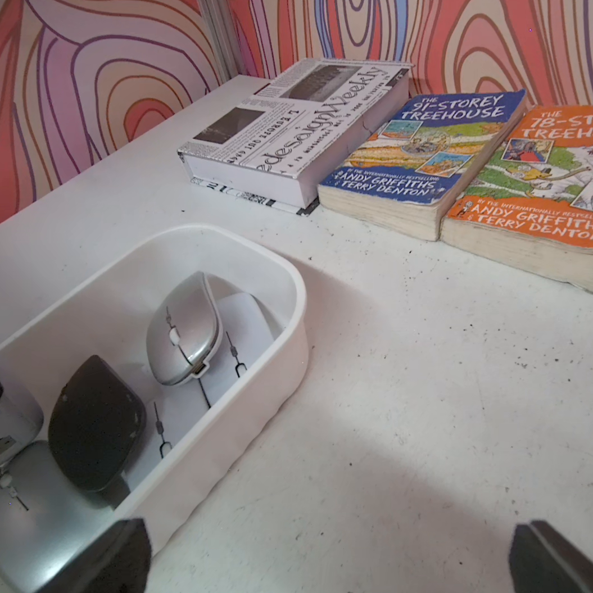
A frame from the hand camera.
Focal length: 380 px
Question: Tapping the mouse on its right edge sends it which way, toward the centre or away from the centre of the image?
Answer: away from the centre

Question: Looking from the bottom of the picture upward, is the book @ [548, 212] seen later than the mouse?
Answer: yes

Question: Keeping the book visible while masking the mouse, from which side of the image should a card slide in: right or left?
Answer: left

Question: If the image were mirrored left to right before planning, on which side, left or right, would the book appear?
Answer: left

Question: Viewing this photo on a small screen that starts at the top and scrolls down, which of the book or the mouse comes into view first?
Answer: the book

